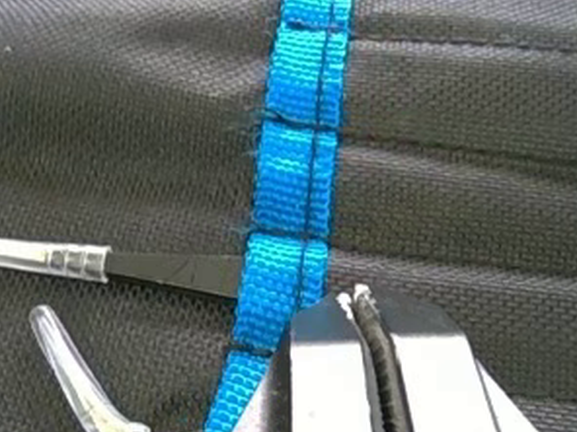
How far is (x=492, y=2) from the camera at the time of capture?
0.140m

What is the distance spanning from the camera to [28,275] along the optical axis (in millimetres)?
115

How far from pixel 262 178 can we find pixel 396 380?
0.054 meters

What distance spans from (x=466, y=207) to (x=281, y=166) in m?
0.029

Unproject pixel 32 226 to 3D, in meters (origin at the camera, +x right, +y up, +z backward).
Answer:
(-0.041, -0.002, -0.121)

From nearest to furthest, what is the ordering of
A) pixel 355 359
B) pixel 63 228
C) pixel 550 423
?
pixel 355 359 < pixel 550 423 < pixel 63 228

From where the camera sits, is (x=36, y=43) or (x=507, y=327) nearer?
(x=507, y=327)

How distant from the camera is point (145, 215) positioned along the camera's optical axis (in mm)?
121

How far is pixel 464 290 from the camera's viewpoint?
0.112 meters

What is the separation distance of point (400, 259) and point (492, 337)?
1.8 centimetres

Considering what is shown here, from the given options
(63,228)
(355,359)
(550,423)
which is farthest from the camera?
(63,228)

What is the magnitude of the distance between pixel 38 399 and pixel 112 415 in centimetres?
1.1

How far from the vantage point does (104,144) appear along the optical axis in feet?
0.411

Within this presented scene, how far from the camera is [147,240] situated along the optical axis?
4.69 inches

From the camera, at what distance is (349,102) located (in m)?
0.125

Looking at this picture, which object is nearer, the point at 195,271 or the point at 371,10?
the point at 195,271

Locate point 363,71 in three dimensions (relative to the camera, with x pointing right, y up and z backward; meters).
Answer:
(0.012, 0.023, -0.127)

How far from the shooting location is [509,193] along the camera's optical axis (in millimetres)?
118

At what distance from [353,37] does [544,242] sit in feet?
0.154

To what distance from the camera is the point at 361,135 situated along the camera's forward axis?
0.123 metres

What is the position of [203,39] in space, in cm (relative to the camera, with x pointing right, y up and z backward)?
(-1.5, 3.0, -13.5)

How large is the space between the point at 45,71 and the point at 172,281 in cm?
4.3

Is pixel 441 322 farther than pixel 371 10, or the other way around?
pixel 371 10
